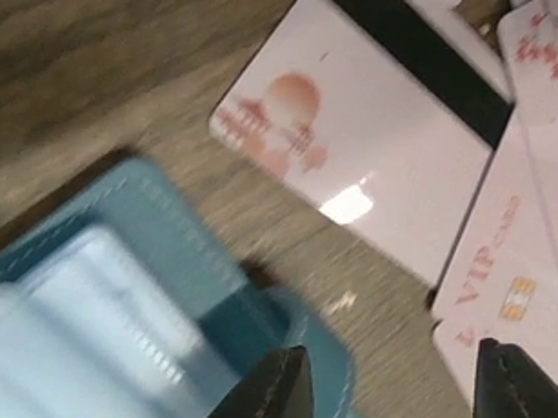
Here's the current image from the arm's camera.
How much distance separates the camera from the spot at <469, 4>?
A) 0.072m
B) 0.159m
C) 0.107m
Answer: B) 0.159m
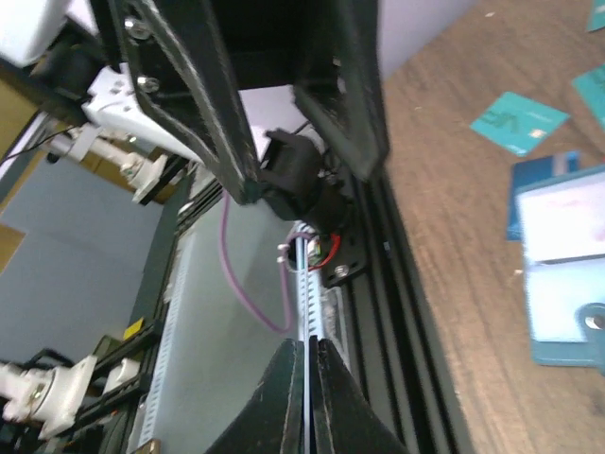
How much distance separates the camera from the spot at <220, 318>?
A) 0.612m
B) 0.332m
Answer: A) 0.612m
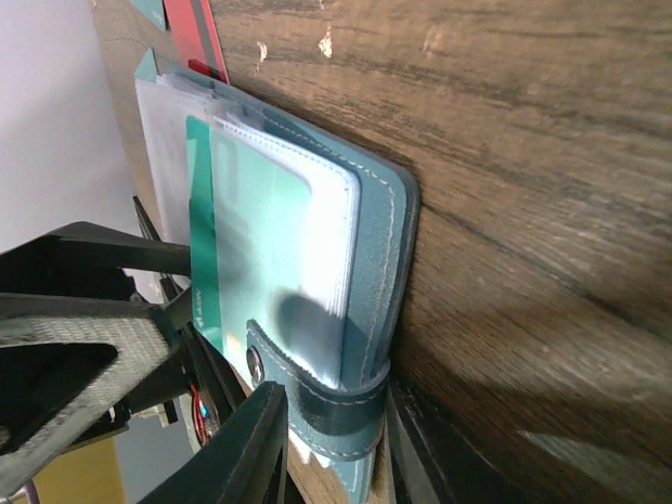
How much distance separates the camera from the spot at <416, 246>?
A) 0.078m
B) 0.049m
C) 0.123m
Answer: A) 0.078m
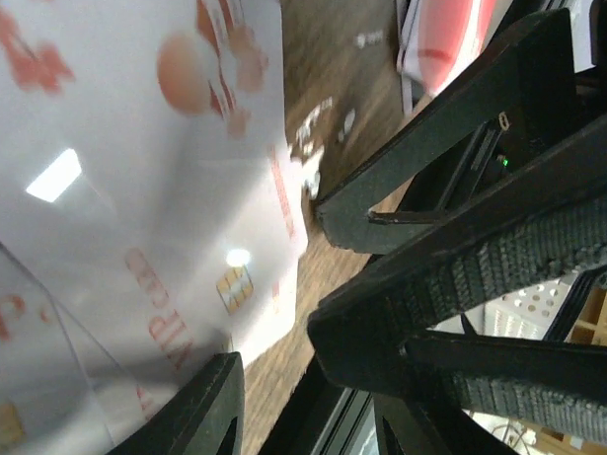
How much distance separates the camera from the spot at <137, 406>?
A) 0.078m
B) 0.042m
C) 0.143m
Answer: A) 0.078m
